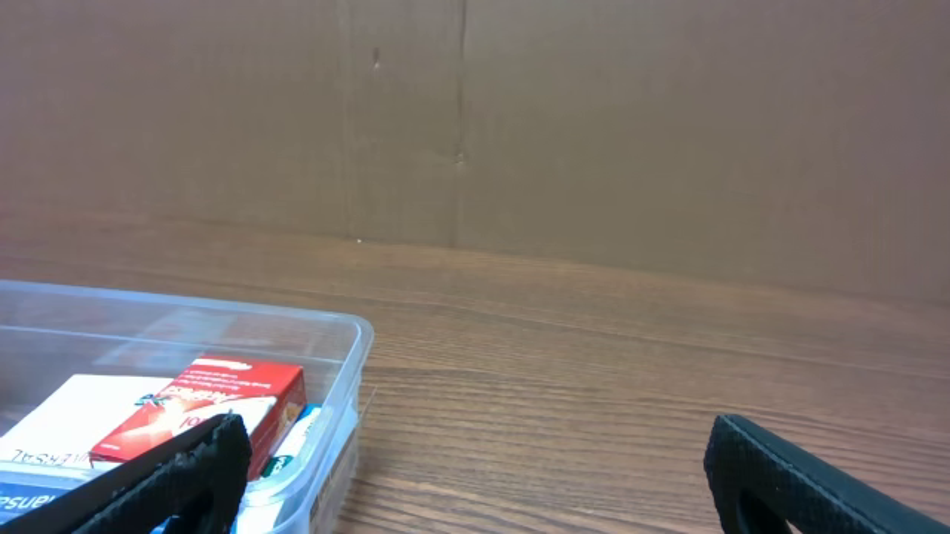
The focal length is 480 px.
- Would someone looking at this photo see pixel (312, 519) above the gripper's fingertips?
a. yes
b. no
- b
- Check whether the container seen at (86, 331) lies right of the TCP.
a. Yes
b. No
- b
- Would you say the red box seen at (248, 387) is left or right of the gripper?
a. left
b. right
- a
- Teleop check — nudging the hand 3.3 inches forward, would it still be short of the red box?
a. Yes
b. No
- a
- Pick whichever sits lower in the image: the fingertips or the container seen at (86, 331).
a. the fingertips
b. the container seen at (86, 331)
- a
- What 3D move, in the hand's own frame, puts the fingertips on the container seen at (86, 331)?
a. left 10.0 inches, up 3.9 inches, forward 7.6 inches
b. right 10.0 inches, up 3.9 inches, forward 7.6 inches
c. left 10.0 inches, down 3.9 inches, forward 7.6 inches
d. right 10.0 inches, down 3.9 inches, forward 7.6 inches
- c
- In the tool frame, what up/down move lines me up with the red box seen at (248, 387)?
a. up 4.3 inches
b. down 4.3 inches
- b
